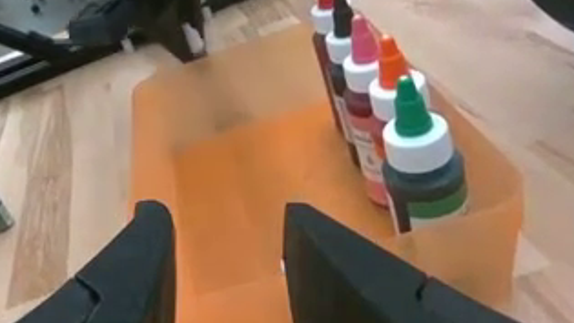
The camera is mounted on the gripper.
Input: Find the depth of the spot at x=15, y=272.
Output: Roughly 41.2cm
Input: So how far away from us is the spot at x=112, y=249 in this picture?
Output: Roughly 8.3cm
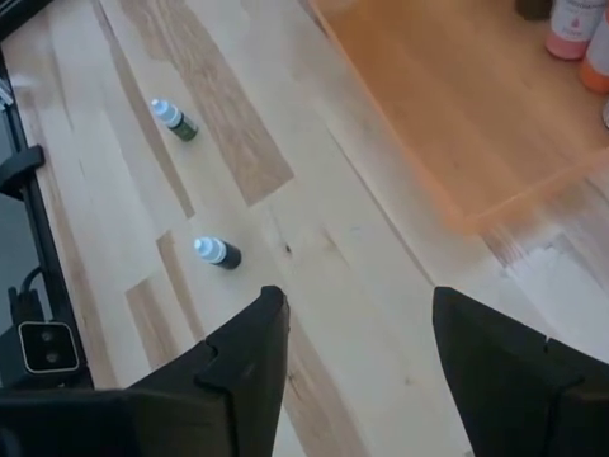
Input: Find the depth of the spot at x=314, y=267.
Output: Roughly 30.5cm
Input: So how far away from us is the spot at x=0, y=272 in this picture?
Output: Roughly 158.2cm
